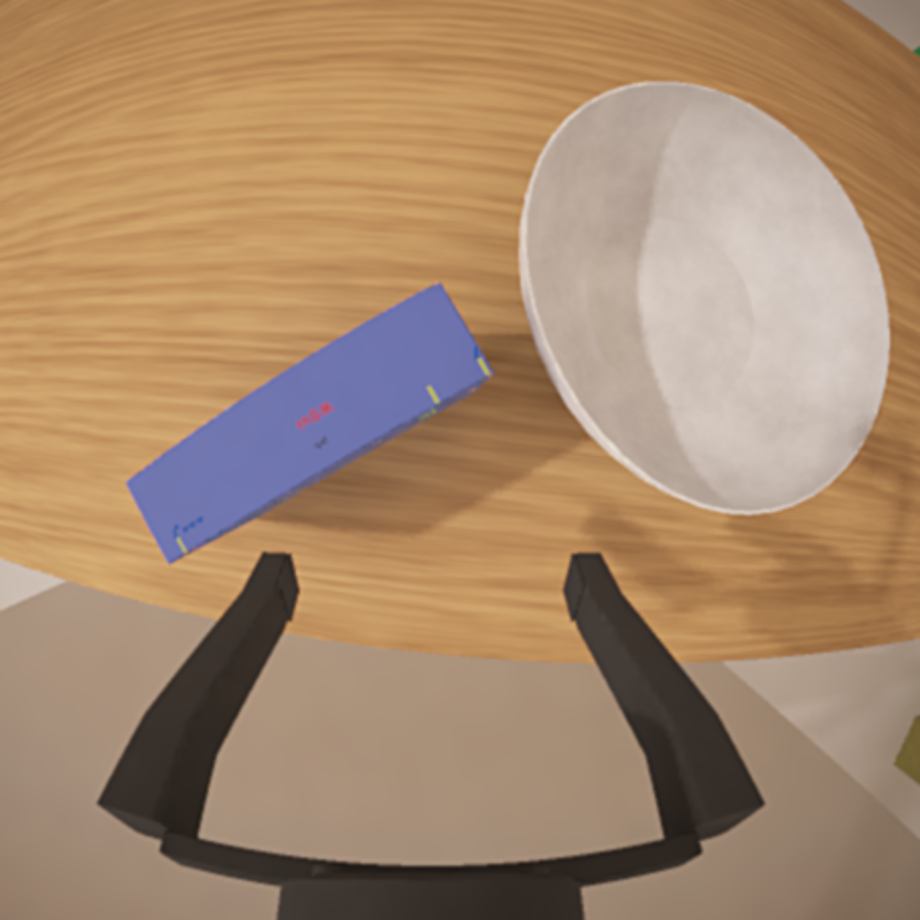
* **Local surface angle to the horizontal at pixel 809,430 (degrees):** 61°
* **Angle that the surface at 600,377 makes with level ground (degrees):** 37°
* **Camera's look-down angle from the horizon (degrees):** 85°
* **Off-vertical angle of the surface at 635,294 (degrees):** 90°
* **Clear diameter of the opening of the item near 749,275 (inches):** 9.1 inches
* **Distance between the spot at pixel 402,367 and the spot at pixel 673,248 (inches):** 8.7 inches
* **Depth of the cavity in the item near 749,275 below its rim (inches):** 3.2 inches
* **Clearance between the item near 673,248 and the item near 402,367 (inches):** 1.1 inches
